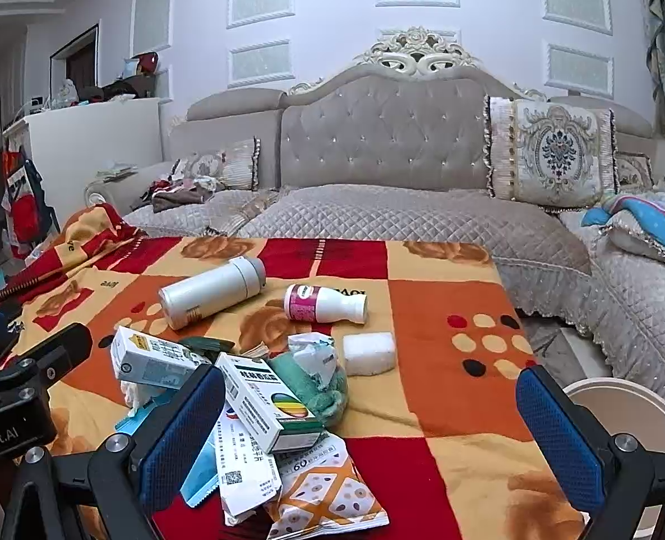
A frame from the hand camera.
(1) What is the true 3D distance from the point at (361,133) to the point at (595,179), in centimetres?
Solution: about 119.9 cm
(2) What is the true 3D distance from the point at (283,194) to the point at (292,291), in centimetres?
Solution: about 147.2 cm
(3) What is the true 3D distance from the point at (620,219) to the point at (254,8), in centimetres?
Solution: about 232.4 cm
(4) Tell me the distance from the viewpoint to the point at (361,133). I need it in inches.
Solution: about 65.6 in
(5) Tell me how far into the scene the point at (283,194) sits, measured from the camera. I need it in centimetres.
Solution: about 186.2 cm
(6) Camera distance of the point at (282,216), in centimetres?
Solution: about 137.7 cm
